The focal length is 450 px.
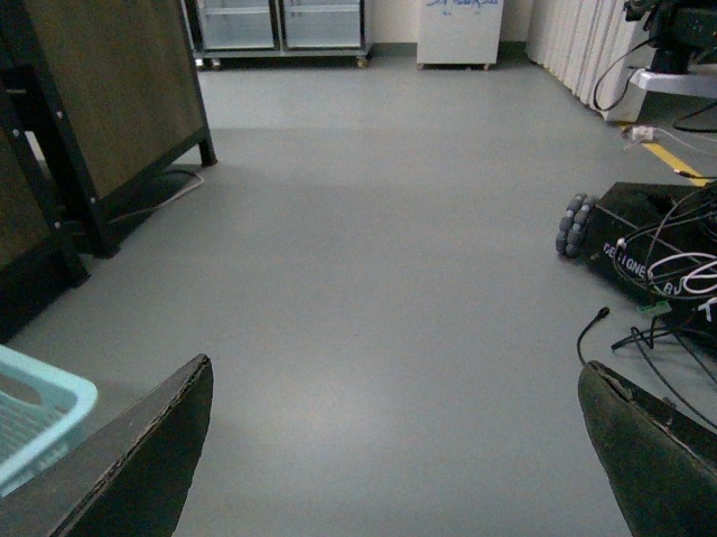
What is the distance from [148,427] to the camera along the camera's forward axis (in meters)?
0.074

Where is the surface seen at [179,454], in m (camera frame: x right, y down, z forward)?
(-0.034, 0.034, 0.083)

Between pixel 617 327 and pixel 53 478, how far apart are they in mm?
1010

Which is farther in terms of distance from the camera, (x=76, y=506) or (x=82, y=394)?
(x=82, y=394)

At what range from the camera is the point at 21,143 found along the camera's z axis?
931 millimetres

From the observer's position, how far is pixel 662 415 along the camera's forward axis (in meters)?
0.078

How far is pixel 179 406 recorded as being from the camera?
8.2 cm

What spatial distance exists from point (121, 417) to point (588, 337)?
94.2 cm

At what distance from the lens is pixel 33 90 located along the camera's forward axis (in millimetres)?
961

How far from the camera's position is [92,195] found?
3.676ft

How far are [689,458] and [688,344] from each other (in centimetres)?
95.2

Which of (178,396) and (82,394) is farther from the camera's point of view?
(82,394)

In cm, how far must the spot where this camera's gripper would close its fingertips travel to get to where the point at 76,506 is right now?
6.2

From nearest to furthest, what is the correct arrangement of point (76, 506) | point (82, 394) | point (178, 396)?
point (76, 506) → point (178, 396) → point (82, 394)

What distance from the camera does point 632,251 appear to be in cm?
88.8

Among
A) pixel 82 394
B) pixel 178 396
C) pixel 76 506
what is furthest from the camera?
pixel 82 394

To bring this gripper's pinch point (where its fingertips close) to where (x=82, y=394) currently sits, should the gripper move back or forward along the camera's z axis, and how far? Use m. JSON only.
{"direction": "forward", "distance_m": 0.403}

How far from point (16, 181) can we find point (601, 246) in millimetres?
1253

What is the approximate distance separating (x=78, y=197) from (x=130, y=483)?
124.4 centimetres

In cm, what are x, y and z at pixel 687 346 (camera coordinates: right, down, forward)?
(61.6, 13.6, 82.8)

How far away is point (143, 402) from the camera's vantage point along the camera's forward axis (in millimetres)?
80

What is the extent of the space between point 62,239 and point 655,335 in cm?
130.3

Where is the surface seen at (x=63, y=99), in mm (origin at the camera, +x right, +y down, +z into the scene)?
(-683, -406, 1022)

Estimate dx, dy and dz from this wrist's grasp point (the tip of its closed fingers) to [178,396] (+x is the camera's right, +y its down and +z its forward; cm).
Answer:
(-4.1, 0.0, -1.8)

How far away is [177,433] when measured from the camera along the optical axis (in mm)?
82

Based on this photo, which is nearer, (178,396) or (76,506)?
(76,506)
